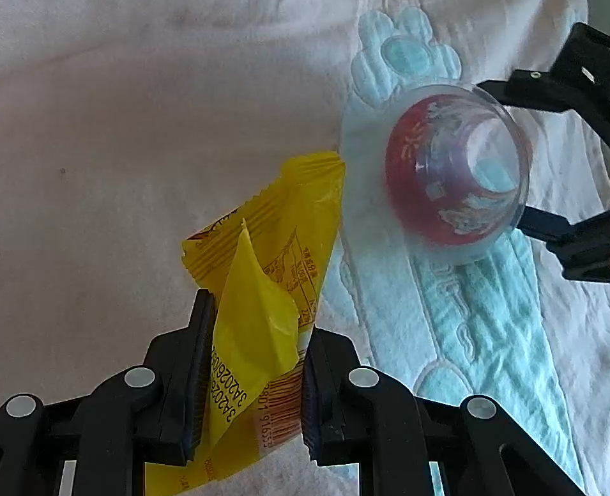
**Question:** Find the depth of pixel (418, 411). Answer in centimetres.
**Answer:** Measured from the camera, pixel (418, 411) is 7.9 centimetres away.

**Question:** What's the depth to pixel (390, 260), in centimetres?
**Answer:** From the viewpoint of this photo, pixel (390, 260) is 20.2 centimetres away.

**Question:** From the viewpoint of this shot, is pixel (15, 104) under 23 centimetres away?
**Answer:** Yes.

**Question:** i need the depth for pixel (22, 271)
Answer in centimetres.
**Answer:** The depth of pixel (22, 271) is 12.2 centimetres.

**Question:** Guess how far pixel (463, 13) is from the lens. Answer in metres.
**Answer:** Seen from the camera, pixel (463, 13) lies at a depth of 0.262 metres.

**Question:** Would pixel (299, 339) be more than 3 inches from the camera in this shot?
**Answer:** Yes.

